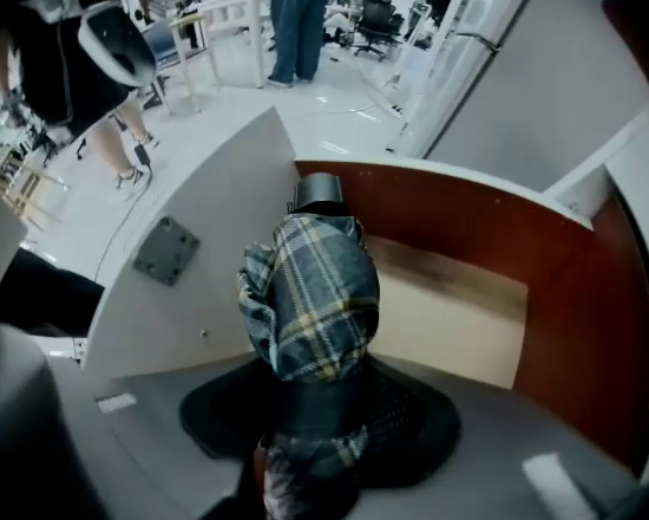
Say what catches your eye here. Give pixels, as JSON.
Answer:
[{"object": "folded grey-blue plaid fabric umbrella", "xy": [314, 300]}]

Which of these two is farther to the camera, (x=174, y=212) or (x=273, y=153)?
(x=273, y=153)

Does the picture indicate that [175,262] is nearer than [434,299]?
Yes

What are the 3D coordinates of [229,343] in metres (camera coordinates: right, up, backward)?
(-0.102, -0.090, -0.168)

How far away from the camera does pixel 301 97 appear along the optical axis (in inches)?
42.41

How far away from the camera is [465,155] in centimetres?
36.7

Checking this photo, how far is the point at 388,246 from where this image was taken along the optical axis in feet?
0.649

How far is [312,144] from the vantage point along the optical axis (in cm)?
90.8

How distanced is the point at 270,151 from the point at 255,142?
0.019 meters

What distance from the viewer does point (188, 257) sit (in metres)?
0.114

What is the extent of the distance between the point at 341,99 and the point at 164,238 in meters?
1.592

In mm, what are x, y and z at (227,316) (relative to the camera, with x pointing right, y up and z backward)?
(-97, -56, -160)

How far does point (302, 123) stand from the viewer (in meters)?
0.965

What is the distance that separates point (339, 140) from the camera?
93.7cm

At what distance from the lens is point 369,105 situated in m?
1.104

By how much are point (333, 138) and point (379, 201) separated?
40.07 inches

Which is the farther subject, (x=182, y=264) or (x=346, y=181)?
(x=346, y=181)

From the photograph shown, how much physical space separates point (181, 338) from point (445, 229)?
0.250 metres
